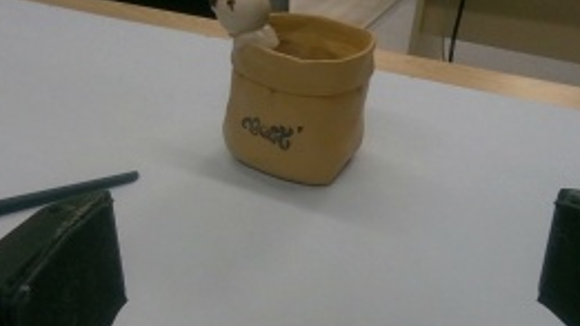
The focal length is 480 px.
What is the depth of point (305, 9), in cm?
273.7
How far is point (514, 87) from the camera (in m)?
0.442
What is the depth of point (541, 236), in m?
0.255
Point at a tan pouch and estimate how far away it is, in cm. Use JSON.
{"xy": [292, 125], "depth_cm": 26.0}
